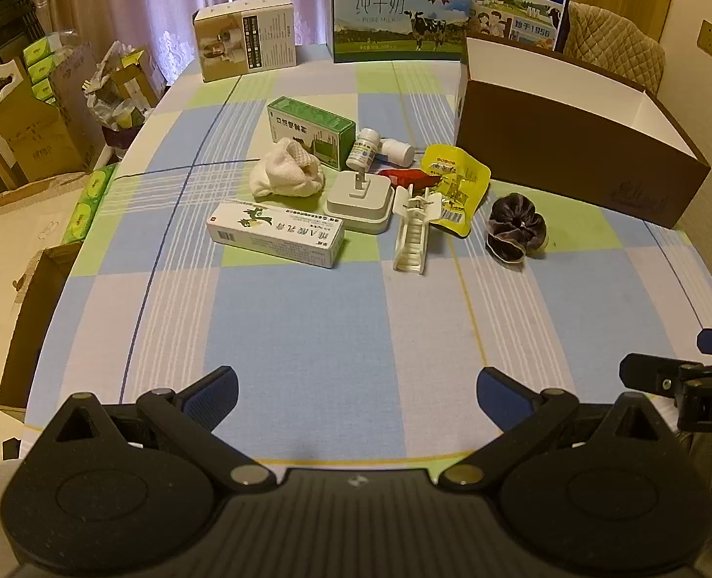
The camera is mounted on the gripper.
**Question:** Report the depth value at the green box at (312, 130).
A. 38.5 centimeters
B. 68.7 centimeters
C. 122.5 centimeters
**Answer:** A.

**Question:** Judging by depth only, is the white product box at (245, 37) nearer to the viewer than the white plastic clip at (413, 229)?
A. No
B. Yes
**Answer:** A.

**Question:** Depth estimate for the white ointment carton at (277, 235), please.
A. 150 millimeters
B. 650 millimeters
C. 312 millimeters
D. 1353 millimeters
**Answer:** C.

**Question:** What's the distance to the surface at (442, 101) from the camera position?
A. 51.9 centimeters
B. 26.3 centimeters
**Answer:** A.

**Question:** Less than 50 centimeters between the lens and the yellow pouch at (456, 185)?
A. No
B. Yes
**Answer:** B.

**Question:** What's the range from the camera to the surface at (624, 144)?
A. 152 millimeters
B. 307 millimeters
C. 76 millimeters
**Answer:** B.

